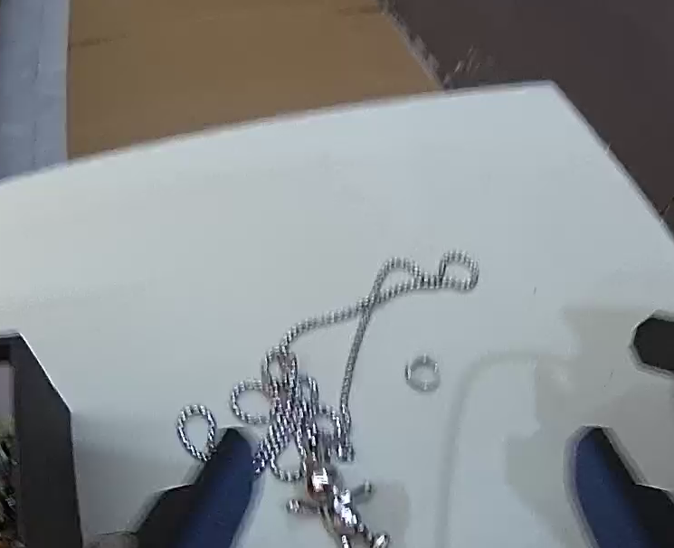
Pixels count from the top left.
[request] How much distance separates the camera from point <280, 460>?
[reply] Approximately 7.1 in.
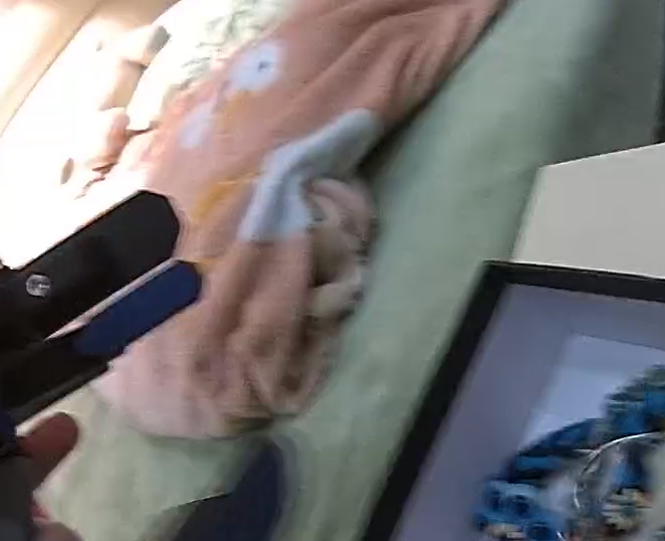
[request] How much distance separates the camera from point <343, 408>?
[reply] Approximately 13.4 in.
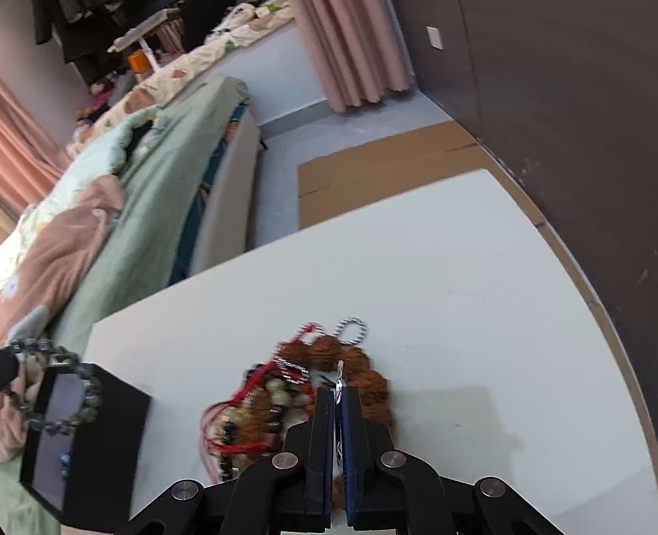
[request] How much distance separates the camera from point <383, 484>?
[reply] Approximately 2.6 in.
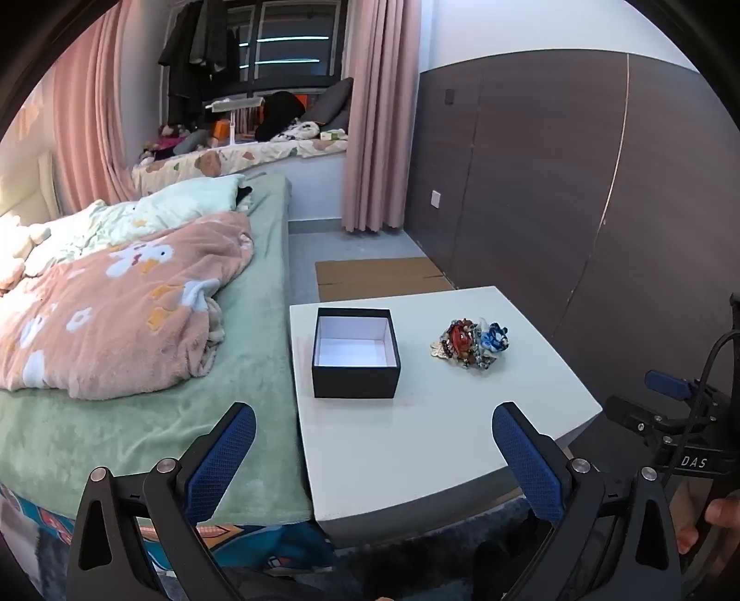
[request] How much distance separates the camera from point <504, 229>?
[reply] Approximately 39.5 in.
